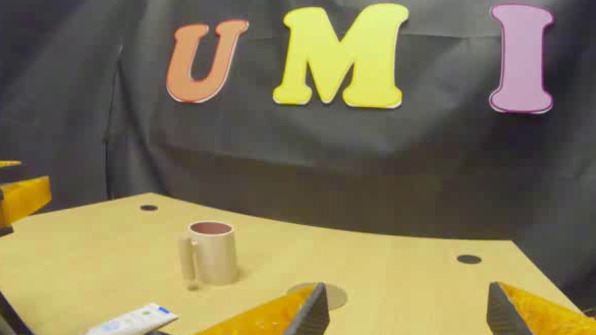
[INFO] straight-line distance the surface at column 193, row 89 to the surface at column 468, row 334: 41 in
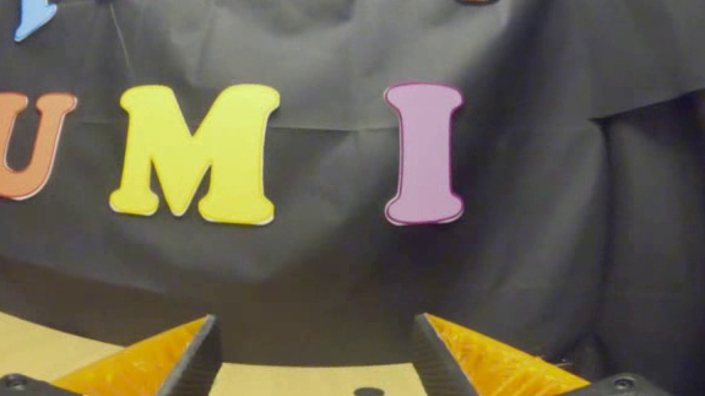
[INFO] straight-line distance the surface at column 540, row 185 to the surface at column 130, row 270: 34 in
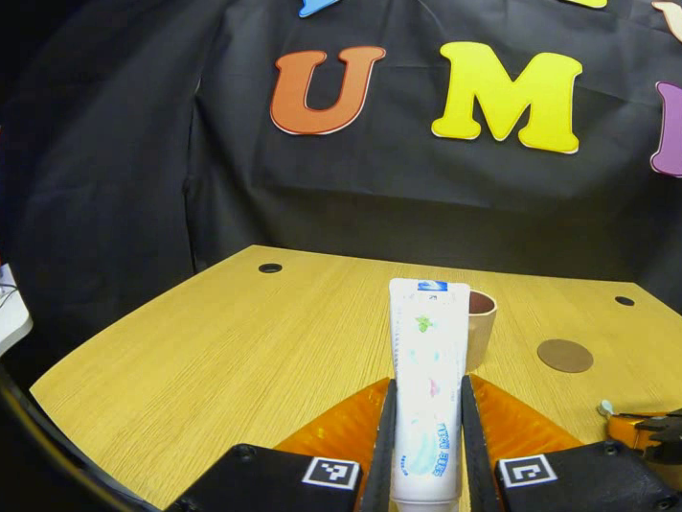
[INFO] straight-line distance the surface at column 340, row 409 to the surface at column 375, row 267: 21 in
